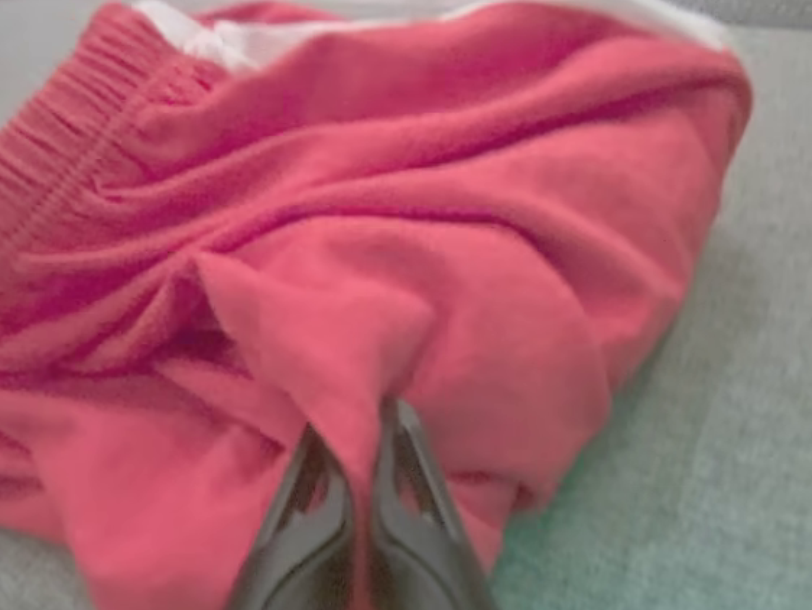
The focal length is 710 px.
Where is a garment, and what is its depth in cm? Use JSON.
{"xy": [304, 213], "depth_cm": 12.3}
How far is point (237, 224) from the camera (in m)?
0.125
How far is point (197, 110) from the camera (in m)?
0.131
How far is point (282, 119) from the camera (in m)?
0.140
